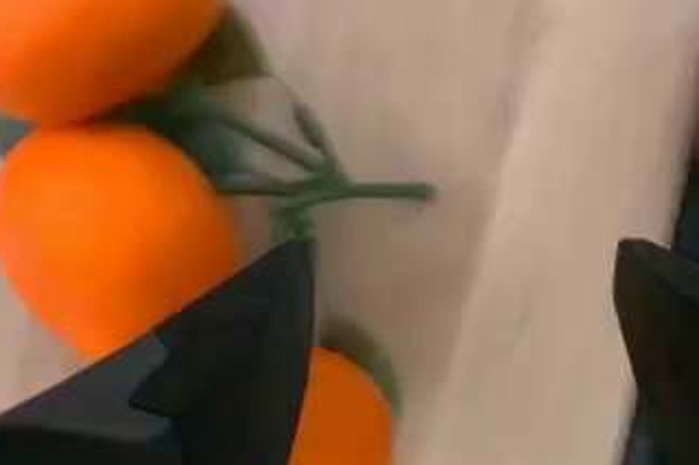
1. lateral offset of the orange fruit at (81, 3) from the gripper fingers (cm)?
5.3 to the left
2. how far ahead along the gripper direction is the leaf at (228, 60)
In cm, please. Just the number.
4.8
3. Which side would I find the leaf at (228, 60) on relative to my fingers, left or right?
left
